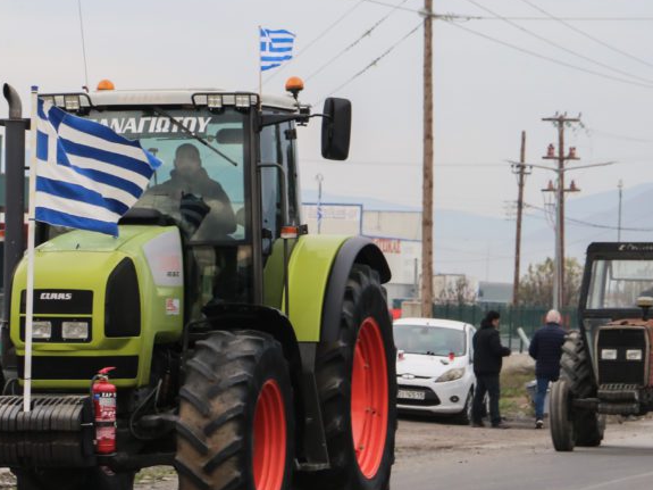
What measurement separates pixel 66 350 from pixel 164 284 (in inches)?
31.6

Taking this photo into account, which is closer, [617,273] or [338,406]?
[338,406]

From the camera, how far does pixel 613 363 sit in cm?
2145

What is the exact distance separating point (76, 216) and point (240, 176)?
1.22 metres

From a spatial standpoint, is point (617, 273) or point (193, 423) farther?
point (617, 273)

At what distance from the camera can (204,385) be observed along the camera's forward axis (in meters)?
10.3

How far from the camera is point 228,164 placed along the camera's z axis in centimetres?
1152

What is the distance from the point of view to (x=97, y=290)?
1049 centimetres

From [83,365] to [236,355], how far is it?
894mm

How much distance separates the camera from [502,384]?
1682 inches

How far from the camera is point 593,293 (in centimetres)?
2247

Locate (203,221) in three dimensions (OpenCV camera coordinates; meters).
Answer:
(-0.76, -0.15, 11.45)

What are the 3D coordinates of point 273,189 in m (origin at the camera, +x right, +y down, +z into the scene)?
(-0.35, -0.36, 11.87)

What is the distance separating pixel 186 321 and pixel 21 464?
1.48m

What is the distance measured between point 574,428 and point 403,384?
18.4 ft

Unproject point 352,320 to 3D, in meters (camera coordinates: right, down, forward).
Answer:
(0.17, 0.49, 12.05)

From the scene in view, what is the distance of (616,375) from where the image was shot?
2143 cm

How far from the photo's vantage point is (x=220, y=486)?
1024 cm

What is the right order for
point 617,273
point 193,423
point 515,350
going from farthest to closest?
1. point 515,350
2. point 617,273
3. point 193,423

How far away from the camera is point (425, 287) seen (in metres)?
40.1

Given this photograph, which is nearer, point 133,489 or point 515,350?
point 133,489

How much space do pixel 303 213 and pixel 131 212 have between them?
174 centimetres

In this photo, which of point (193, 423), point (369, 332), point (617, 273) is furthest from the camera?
point (617, 273)
